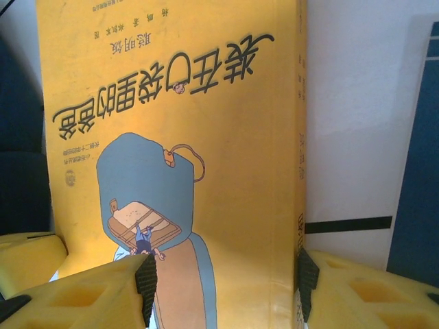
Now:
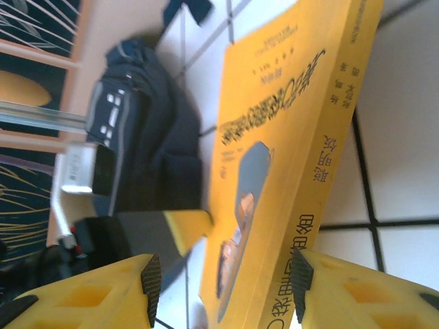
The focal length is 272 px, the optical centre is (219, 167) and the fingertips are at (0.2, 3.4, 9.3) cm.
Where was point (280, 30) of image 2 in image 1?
out of view
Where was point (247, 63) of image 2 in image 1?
[80, 21]
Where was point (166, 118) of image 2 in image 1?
out of view
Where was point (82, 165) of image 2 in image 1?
out of view
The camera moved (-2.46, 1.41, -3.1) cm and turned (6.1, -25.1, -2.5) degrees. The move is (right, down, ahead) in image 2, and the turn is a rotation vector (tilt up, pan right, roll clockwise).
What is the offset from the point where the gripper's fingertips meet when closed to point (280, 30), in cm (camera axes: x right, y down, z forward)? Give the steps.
In image 1: out of view, so can't triangulate
Depth ≈ 15.4 cm
Right of the camera = (x - centre x) * depth / focal length = (280 - 219) * 15.4 / 272 = 3.5 cm
Down from the camera = (y - centre y) * depth / focal length = (30 - 167) * 15.4 / 272 = -7.8 cm
From the fingertips = (right, down, depth) - fingertips = (3.5, -7.8, 15.4) - (0.2, 3.4, 9.3) = (3.3, -11.2, 6.1) cm
Is that point where the fingertips would close? no
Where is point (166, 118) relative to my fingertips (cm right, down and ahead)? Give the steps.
In image 1: out of view, so can't triangulate
Depth ≈ 29.9 cm
Right of the camera = (x - centre x) * depth / focal length = (166 - 219) * 29.9 / 272 = -5.8 cm
Down from the camera = (y - centre y) * depth / focal length = (118 - 167) * 29.9 / 272 = -5.4 cm
From the fingertips = (right, down, depth) - fingertips = (-5.8, -5.4, 29.9) - (0.2, 3.4, 9.3) = (-6.0, -8.8, 20.6) cm
Is that point where the fingertips would close? no
